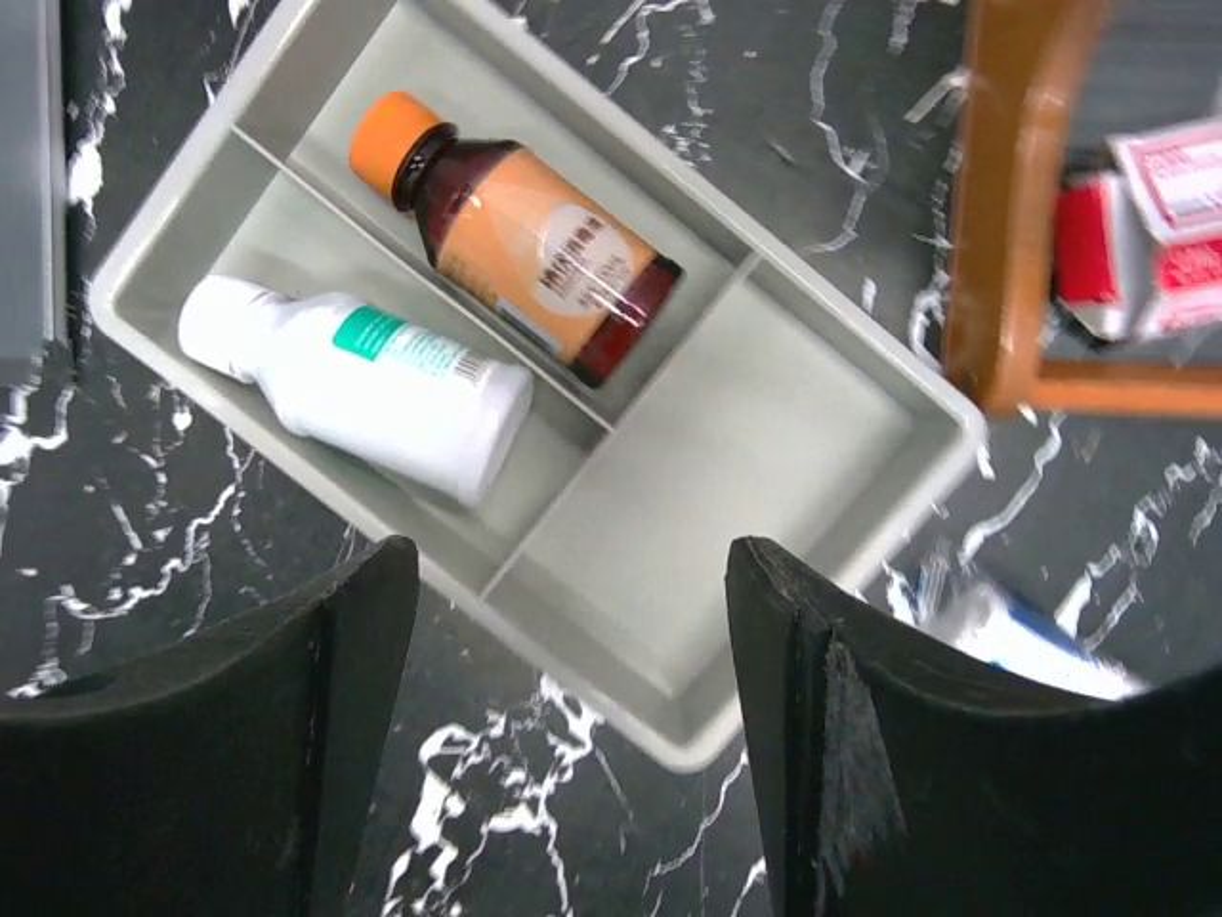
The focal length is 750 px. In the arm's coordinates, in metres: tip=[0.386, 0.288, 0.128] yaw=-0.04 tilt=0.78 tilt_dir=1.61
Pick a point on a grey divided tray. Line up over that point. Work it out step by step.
Grey divided tray: at (766, 411)
Where the gripper would land: (603, 483)
Gap right in the picture ~ 0.055 m
Gap up in the picture ~ 0.024 m
Picture right, in the arm's axes = (cos(yaw), sin(yaw)) = (cos(-0.04), sin(-0.04)) = (0.999, -0.040)
Picture up, in the arm's axes = (-sin(yaw), cos(yaw)) = (0.040, 0.999)
Move = gap right * picture right + gap up * picture up = 0.055 * (0.999, -0.040) + 0.024 * (0.040, 0.999) = (0.056, 0.022) m
Target = tip + move = (0.386, 0.288) + (0.056, 0.022) = (0.442, 0.310) m
Length of the move = sqrt(0.056**2 + 0.022**2) = 0.060 m
Lined up before the move (within 0.02 m)? 0.060 >= 0.02, so no
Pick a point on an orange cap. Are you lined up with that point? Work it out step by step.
Orange cap: at (396, 123)
Where the gripper would land: (603, 483)
Gap right in the picture ~ -0.056 m
Gap up in the picture ~ 0.105 m
Picture right, in the arm's axes = (cos(yaw), sin(yaw)) = (cos(-0.04), sin(-0.04)) = (0.999, -0.040)
Picture up, in the arm's axes = (-sin(yaw), cos(yaw)) = (0.040, 0.999)
Move = gap right * picture right + gap up * picture up = -0.056 * (0.999, -0.040) + 0.105 * (0.040, 0.999) = (-0.052, 0.107) m
Target = tip + move = (0.386, 0.288) + (-0.052, 0.107) = (0.334, 0.395) m
Length of the move = sqrt((-0.052)**2 + 0.107**2) = 0.119 m
Lined up (within 0.02 m)? 0.119 >= 0.02, so no
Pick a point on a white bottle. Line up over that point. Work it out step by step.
White bottle: at (358, 381)
Where the gripper would land: (603, 483)
Gap right in the picture ~ -0.066 m
Gap up in the picture ~ 0.033 m
Picture right, in the arm's axes = (cos(yaw), sin(yaw)) = (cos(-0.04), sin(-0.04)) = (0.999, -0.040)
Picture up, in the arm's axes = (-sin(yaw), cos(yaw)) = (0.040, 0.999)
Move = gap right * picture right + gap up * picture up = -0.066 * (0.999, -0.040) + 0.033 * (0.040, 0.999) = (-0.065, 0.036) m
Target = tip + move = (0.386, 0.288) + (-0.065, 0.036) = (0.321, 0.324) m
Length of the move = sqrt((-0.065)**2 + 0.036**2) = 0.074 m
Lined up before the move (within 0.02 m)? 0.074 >= 0.02, so no
